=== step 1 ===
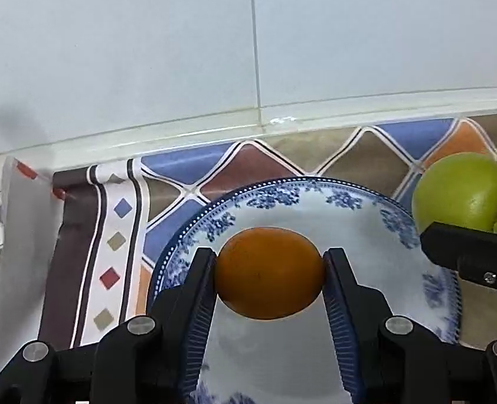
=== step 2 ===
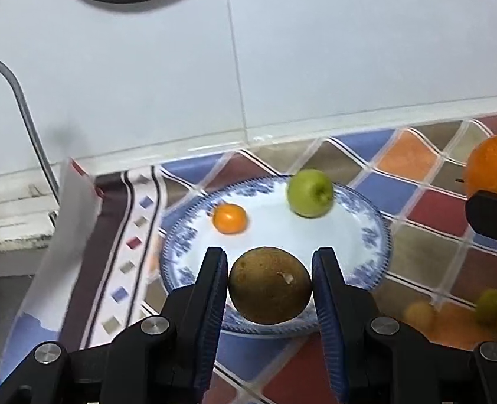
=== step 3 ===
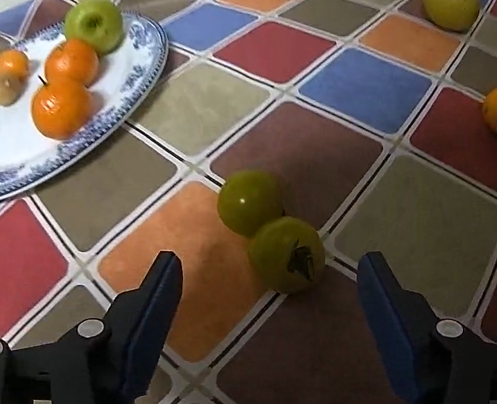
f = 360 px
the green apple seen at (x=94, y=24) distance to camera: 23.6 centimeters
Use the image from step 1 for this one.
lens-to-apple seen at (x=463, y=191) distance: 13.0 centimeters
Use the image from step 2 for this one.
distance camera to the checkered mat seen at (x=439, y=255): 30.7 centimeters
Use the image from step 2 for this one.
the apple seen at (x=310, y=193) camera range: 35.5 centimeters
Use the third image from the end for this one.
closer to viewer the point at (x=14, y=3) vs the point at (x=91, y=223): the point at (x=14, y=3)
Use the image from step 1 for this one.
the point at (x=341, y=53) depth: 28.2 centimeters
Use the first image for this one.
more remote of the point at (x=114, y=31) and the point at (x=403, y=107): the point at (x=403, y=107)
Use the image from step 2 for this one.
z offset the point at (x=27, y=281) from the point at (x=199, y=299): 28.3 centimeters
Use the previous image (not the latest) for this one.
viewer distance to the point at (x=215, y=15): 36.2 centimeters
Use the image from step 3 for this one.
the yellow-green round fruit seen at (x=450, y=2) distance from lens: 22.4 centimeters
